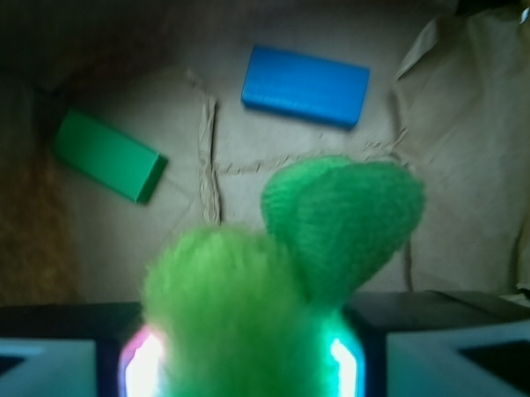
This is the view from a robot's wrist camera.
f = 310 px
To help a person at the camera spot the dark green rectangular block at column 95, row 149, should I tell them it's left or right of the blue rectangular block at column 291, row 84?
left
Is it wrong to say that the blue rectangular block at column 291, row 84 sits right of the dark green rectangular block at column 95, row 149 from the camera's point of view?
no
